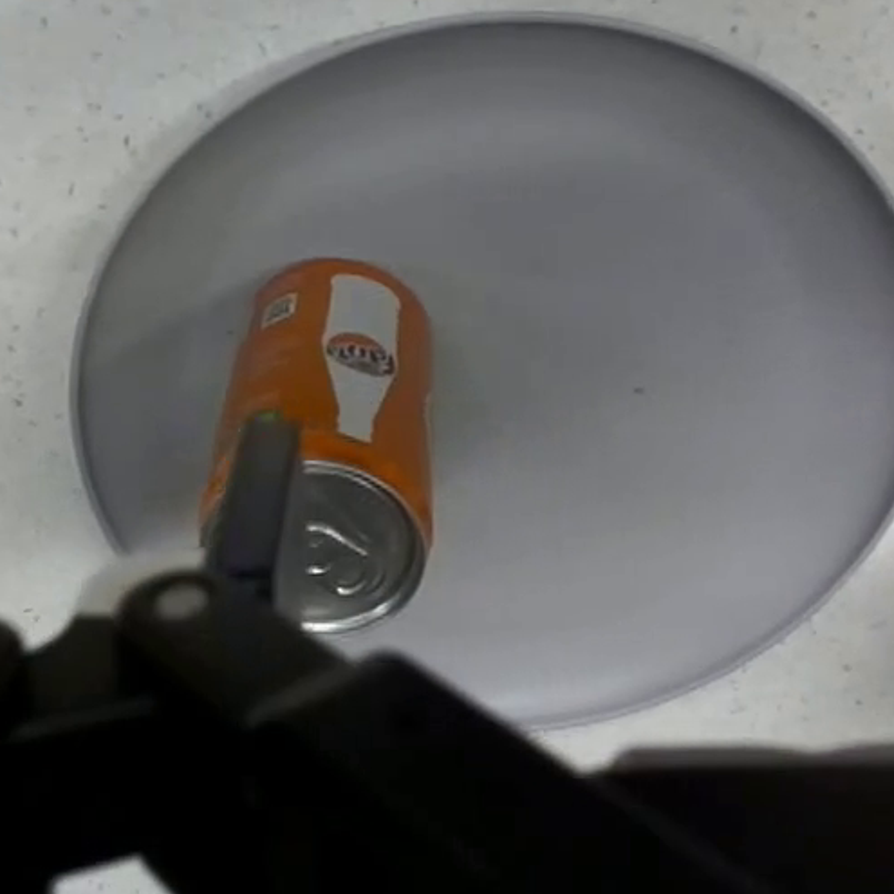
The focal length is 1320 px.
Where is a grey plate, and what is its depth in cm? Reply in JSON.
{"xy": [636, 224], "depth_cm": 38.8}
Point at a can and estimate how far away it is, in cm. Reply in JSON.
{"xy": [331, 369], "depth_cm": 33.3}
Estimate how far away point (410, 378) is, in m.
0.350
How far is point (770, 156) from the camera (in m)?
0.375
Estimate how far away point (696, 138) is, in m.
0.374
